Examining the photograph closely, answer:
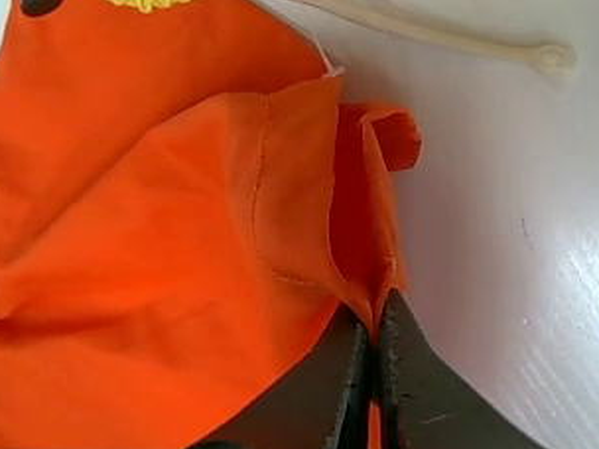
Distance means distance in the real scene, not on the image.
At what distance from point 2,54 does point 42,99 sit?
2.8 cm

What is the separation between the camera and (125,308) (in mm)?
285

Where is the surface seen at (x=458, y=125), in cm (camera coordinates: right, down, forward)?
(4.9, -3.2, 24.0)

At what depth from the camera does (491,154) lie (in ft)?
0.779

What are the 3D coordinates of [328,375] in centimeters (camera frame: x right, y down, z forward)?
(0.4, 2.0, 10.6)

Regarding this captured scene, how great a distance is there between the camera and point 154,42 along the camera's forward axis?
27.0cm

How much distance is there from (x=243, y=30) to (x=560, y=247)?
12.4cm

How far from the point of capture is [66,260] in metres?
0.284

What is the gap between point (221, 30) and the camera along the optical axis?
262 mm

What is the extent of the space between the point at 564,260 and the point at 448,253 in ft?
0.124

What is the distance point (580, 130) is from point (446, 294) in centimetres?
6.9

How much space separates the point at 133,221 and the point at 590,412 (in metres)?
0.164

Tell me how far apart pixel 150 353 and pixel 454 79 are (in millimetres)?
141

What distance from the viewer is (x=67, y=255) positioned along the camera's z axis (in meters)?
0.282

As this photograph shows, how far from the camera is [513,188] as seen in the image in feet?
0.776

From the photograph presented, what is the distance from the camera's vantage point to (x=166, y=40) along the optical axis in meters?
0.268

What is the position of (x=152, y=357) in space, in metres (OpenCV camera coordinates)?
(-0.052, 0.046, 0.277)

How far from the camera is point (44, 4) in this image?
16.0 cm
